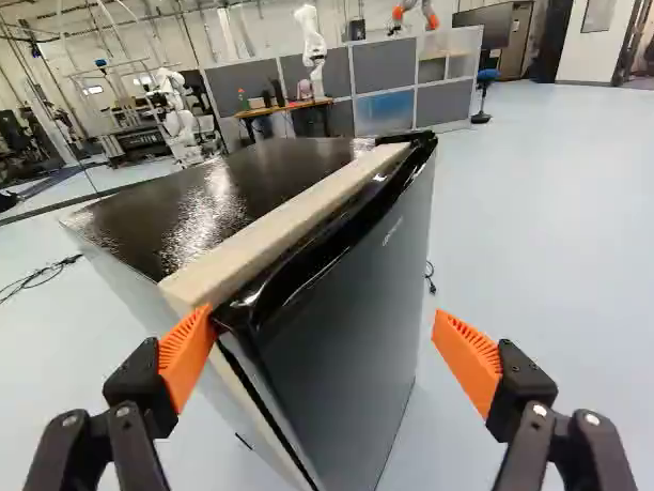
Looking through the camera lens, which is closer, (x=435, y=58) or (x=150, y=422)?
(x=150, y=422)

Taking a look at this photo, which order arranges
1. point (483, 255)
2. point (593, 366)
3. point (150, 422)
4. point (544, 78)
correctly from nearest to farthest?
point (150, 422), point (593, 366), point (483, 255), point (544, 78)

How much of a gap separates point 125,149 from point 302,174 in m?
6.448

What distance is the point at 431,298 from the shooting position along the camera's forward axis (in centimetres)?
118.6

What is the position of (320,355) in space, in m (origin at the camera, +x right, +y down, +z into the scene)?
(-0.007, 0.116, 0.262)

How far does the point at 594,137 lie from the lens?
2831 mm

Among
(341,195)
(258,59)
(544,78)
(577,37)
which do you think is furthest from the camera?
(544,78)

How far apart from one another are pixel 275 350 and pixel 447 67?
4425mm

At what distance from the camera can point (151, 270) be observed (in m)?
0.217

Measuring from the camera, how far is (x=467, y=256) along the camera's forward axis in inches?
56.45

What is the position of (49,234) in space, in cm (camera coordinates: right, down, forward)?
(-288.7, -11.0, 267.3)

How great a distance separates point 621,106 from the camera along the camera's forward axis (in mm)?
3939

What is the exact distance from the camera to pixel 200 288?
7.23 inches

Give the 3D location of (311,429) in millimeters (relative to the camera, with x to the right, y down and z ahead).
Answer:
(-18, 214, 286)

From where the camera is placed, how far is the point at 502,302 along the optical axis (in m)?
1.127

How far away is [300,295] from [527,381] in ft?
0.510

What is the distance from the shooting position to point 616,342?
2.923 feet

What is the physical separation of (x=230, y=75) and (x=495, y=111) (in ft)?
15.083

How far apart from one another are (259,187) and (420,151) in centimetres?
27.1

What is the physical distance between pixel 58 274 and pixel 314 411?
2.574m

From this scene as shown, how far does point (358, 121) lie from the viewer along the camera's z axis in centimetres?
360.3

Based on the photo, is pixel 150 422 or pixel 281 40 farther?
pixel 281 40

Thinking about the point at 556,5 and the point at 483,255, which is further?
the point at 556,5
